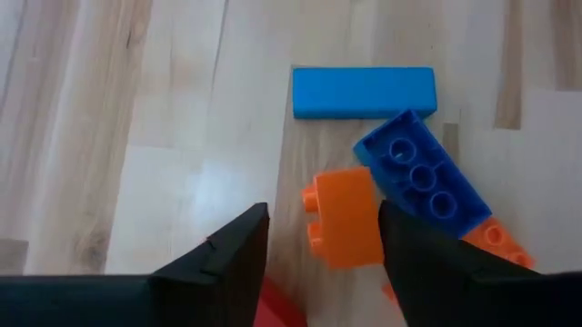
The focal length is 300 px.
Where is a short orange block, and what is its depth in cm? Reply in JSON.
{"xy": [344, 217], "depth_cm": 9.7}
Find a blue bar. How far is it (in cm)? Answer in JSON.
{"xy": [364, 91], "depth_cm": 15.2}
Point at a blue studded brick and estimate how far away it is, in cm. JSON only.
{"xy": [423, 177], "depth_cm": 14.1}
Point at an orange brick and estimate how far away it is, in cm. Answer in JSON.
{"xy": [496, 241], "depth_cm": 13.7}
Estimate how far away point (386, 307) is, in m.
0.15
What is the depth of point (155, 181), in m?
0.16
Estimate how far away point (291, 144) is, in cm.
16.4
